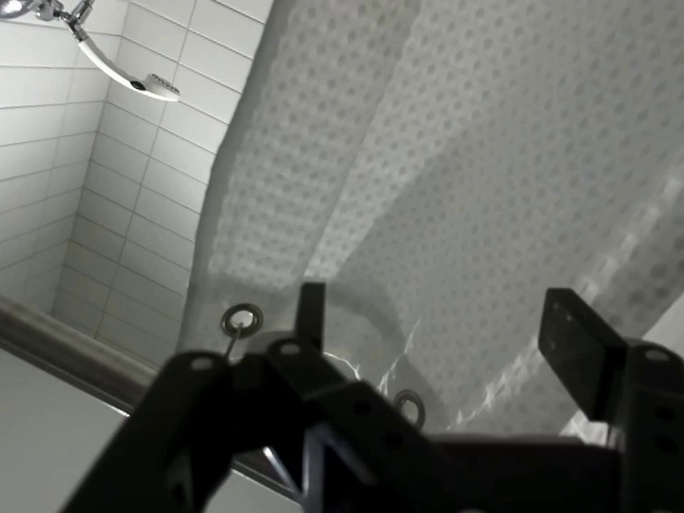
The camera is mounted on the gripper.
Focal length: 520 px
1. Is the distance from the camera to the curtain near x=491, y=179 greater than the distance to the rod near x=21, y=325? Answer yes or no.
No.
2. camera distance: the spot at pixel x=323, y=125 less than the spot at pixel x=104, y=42? Answer yes or no.
Yes.
3. What is the depth value of the spot at pixel x=387, y=432?
Approx. 3.4 inches.
4. Does the spot at pixel x=243, y=365 lie farther from the camera than the spot at pixel x=25, y=301? Answer yes or no.
No.
